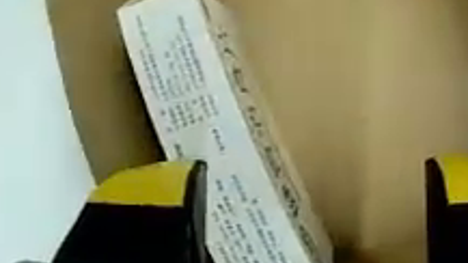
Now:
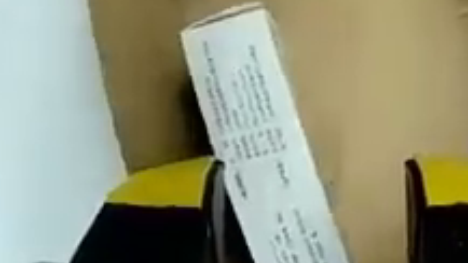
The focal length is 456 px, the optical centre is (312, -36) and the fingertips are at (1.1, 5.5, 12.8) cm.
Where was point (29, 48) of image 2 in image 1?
[8, 42]
